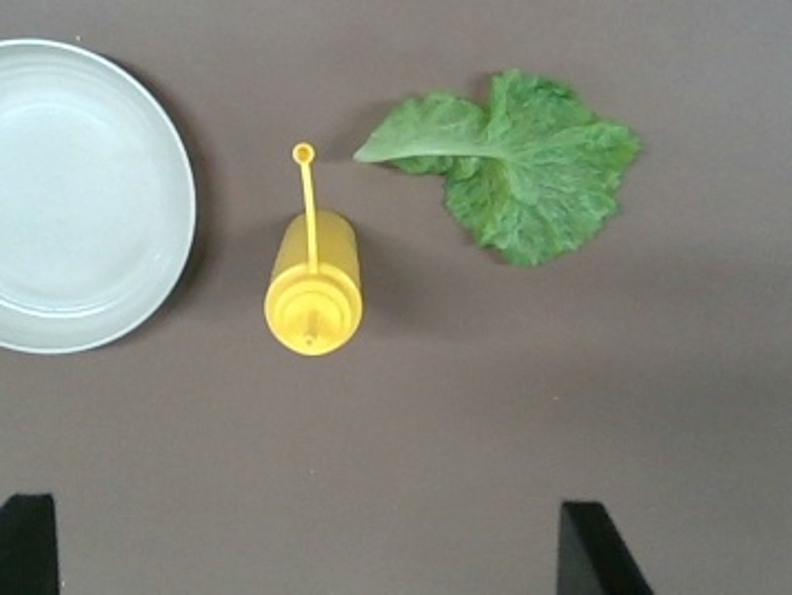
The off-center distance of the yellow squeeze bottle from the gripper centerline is 0.6 inches to the left.
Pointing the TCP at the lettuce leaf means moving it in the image up.
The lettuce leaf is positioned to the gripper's right.
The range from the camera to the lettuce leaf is 20.9 inches.
